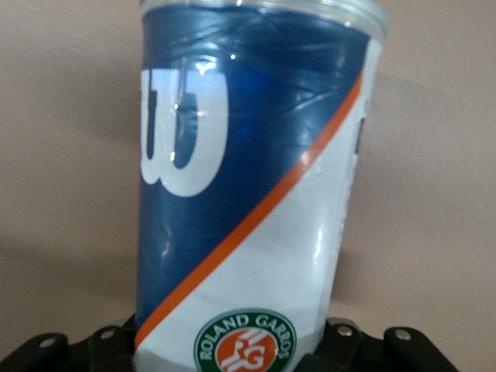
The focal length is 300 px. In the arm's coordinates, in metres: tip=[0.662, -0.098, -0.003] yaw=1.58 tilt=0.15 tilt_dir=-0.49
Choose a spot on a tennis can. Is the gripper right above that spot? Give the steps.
Tennis can: at (248, 193)
Spot straight below the gripper: (230, 293)
Error right in the image ≈ 0.015 m
Error up in the image ≈ 0.077 m
Image right, in the arm's axes = (cos(yaw), sin(yaw)) = (cos(1.58), sin(1.58)) = (-0.009, 1.000)
Image up, in the arm's axes = (-sin(yaw), cos(yaw)) = (-1.000, -0.009)
Move = error right × image right + error up × image up = 0.015 × (-0.009, 1.000) + 0.077 × (-1.000, -0.009) = (-0.077, 0.014) m
Target = tip + move = (0.662, -0.098) + (-0.077, 0.014) = (0.585, -0.084) m
Length of the move = √((-0.077)² + 0.014²) = 0.078 m
Lined up (within 0.02 m)? 0.078 ≥ 0.02, so no
